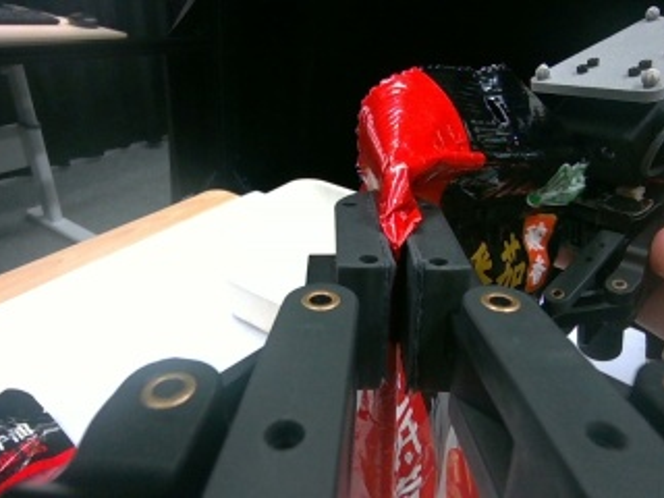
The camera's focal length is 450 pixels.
- How much distance lies between point (428, 368) and the bag at pixel (413, 133), point to point? [cm]
- 5.6 centimetres
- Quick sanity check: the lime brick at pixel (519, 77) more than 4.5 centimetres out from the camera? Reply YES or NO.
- I don't see a lime brick.
